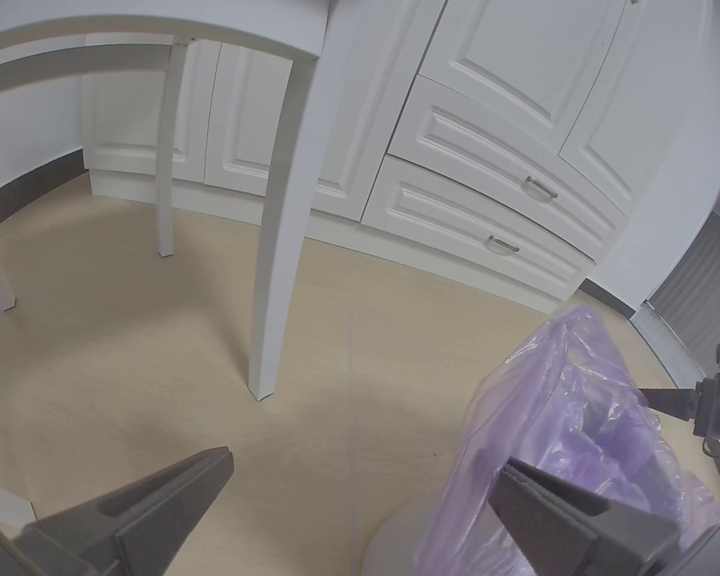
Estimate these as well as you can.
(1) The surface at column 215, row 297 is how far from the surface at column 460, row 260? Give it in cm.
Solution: 64.0 cm.
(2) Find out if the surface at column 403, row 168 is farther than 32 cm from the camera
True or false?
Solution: True.
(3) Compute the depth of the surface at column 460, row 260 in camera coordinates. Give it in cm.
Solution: 75.2 cm.
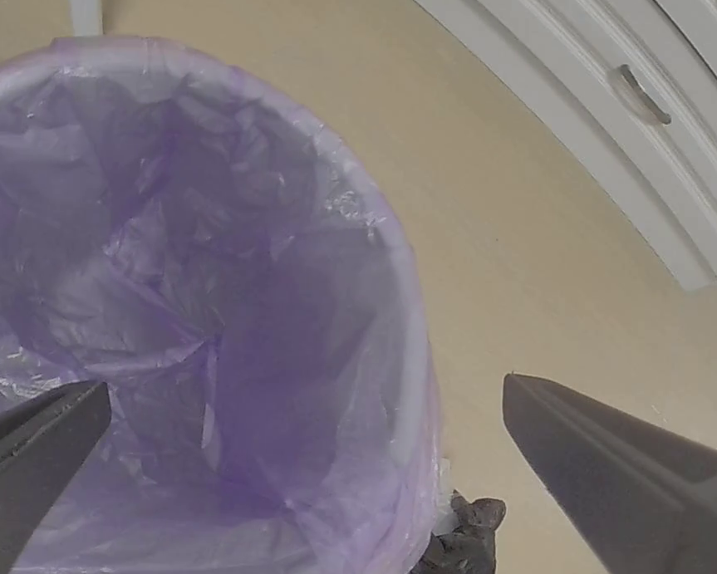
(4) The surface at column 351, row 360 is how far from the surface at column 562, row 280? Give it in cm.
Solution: 49.7 cm.
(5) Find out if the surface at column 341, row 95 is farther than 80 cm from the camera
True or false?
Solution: False.
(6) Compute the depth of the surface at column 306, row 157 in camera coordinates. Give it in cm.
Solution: 18.1 cm.
